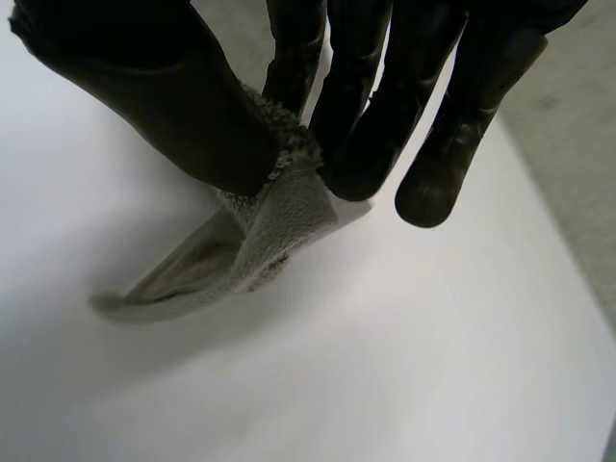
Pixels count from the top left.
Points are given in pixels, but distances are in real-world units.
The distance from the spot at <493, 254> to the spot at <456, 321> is 13.6 centimeters.
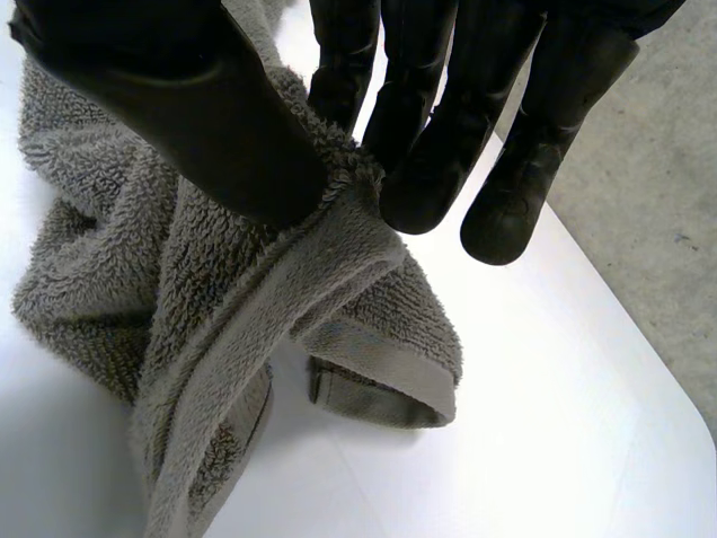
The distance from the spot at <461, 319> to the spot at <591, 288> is 32.4 centimeters.
